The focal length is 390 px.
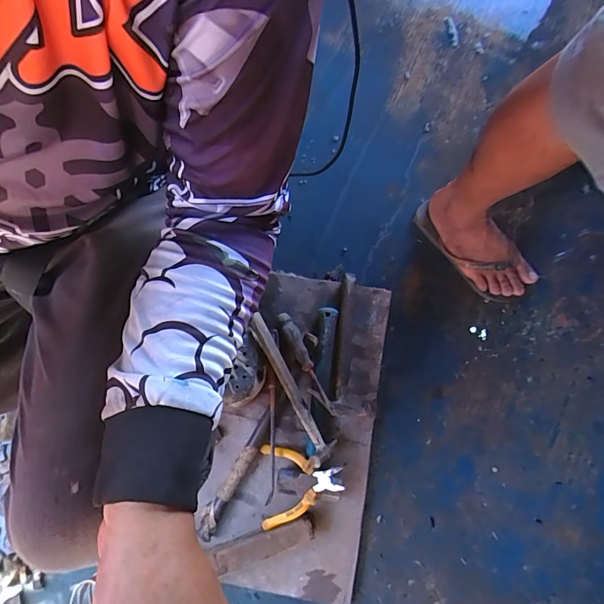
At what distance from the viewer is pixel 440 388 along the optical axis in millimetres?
722

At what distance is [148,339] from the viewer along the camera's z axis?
271 mm

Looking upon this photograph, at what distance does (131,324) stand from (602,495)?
85.4 cm

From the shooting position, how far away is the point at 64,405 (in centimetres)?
27.5

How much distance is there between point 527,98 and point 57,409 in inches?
19.46

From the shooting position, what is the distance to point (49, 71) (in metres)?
0.232

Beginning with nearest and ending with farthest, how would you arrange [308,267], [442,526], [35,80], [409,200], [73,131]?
[35,80], [73,131], [442,526], [409,200], [308,267]

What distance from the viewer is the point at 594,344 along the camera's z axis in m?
0.801

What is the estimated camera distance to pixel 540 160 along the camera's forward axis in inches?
16.62

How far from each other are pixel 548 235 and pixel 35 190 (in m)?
0.889

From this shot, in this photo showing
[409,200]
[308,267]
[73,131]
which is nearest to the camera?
[73,131]

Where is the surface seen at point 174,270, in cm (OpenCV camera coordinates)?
(-9.7, -2.4, 29.4)

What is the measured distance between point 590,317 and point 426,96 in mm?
575

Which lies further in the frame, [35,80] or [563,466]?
[563,466]

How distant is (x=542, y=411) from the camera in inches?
28.65

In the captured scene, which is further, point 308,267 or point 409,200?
point 308,267

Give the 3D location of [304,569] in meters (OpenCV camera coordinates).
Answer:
(0.004, 0.442, 0.641)

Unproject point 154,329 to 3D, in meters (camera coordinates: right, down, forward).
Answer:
(-0.104, 0.019, 0.274)

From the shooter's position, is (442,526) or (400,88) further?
(400,88)

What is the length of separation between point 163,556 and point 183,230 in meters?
0.224

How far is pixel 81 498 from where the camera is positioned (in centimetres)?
25.0

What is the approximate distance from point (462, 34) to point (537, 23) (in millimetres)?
155

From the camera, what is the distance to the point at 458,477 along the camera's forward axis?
0.691 metres
